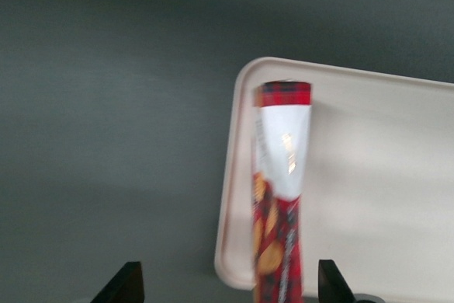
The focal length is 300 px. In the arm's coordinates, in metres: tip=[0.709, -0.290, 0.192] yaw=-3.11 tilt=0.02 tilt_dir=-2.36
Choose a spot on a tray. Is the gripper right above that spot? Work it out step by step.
Tray: pixel (399, 197)
Spot straight below the gripper: (236, 188)
Gap right in the image ≈ 0.190 m
Gap up in the image ≈ -0.013 m
Image right, in the arm's axes = (cos(yaw), sin(yaw)) = (cos(-3.11), sin(-3.11)) = (-1.000, -0.032)
Image up, in the arm's axes = (-sin(yaw), cos(yaw)) = (0.032, -1.000)
Move = gap right × image right + gap up × image up = 0.190 × (-1.000, -0.032) + (-0.013) × (0.032, -1.000) = (-0.190, 0.007) m
Target = tip + move = (0.709, -0.290) + (-0.190, 0.007) = (0.519, -0.283) m
Length of the move = √((-0.190)² + 0.007²) = 0.190 m
Lined up (within 0.02 m)? 0.190 ≥ 0.02, so no
